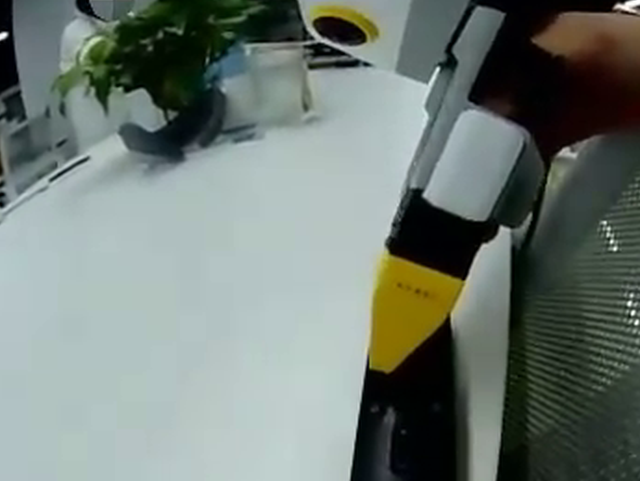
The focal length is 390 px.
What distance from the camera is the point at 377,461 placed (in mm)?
108

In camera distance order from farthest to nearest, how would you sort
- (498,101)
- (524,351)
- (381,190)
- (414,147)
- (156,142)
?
(156,142), (414,147), (381,190), (524,351), (498,101)

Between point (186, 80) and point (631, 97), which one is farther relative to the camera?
point (186, 80)

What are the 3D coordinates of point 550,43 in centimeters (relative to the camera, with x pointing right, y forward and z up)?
(6.9, 10.3, 7.1)

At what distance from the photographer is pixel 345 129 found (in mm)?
547

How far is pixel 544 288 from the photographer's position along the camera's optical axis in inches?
7.28

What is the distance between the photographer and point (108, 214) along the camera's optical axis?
43.4cm

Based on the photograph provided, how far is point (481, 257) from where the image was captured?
0.778 feet

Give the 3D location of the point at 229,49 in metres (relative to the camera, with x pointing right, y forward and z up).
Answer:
(-0.164, 0.594, 0.325)

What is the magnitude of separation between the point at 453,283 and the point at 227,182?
0.346 meters

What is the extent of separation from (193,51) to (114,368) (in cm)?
53.4

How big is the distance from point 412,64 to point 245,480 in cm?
18.2

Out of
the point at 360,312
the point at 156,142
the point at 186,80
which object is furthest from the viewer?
the point at 186,80

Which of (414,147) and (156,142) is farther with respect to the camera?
(156,142)

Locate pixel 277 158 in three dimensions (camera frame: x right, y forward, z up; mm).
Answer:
(-53, 464, 99)

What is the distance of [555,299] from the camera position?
0.171 meters

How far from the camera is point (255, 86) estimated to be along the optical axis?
59.0 centimetres

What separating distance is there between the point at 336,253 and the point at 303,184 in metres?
0.135

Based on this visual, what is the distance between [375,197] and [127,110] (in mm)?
511

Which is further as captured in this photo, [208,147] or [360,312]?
[208,147]

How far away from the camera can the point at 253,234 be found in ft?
1.003

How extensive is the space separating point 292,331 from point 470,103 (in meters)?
0.147

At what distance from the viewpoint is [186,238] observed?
0.324 meters
